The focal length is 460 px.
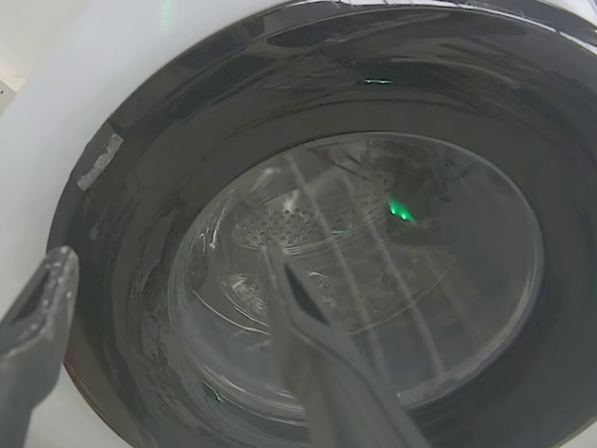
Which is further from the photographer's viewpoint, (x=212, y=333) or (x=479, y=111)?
(x=212, y=333)

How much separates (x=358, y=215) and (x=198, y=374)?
207 millimetres

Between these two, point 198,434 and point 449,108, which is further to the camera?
point 198,434

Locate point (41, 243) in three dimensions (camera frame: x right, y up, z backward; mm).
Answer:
(-209, -15, -345)

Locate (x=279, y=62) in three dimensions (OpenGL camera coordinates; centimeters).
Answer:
(-1.2, 9.7, -28.4)

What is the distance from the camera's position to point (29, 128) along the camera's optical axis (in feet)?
0.977

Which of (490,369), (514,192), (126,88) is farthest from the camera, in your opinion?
(490,369)

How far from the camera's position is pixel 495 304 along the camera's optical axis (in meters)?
0.448

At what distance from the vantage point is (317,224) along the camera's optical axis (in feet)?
1.410

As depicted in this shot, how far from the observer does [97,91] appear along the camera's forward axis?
293mm

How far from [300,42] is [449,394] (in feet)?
1.175

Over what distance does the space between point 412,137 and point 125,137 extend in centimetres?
19.5

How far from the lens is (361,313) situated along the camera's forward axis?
49.1 cm

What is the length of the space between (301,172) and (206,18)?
0.151 meters

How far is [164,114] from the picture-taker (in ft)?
0.934

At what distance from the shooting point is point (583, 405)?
0.454m

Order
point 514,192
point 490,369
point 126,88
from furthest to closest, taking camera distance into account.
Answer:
point 490,369
point 514,192
point 126,88

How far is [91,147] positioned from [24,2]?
0.737 metres

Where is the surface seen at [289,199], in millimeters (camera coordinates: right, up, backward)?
(-9, 22, -409)

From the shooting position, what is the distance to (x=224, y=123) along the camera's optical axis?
300 mm

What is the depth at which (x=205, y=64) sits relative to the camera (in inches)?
10.85

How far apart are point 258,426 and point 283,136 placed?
297 mm

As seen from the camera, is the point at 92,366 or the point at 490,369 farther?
the point at 490,369
